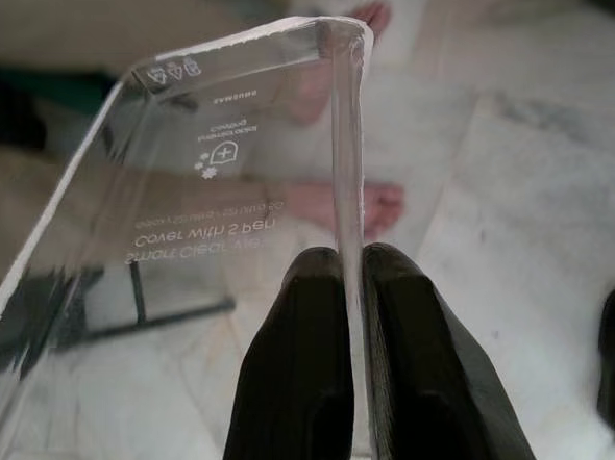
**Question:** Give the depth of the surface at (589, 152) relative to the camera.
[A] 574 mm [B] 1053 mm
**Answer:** [A] 574 mm

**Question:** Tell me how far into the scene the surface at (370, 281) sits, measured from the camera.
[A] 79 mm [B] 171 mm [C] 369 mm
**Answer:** [A] 79 mm

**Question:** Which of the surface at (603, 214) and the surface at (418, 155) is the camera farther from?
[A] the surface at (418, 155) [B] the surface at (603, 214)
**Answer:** [A] the surface at (418, 155)

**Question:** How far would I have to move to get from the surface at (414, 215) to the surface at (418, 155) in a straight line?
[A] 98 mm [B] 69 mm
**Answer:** [A] 98 mm

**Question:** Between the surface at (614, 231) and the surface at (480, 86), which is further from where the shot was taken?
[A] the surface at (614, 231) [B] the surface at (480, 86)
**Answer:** [B] the surface at (480, 86)

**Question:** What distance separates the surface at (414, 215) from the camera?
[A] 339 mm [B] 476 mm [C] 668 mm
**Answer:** [C] 668 mm

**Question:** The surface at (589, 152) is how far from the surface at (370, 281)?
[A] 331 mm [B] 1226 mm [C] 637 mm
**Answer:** [C] 637 mm

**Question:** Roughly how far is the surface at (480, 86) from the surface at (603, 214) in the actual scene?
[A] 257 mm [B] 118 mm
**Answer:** [A] 257 mm

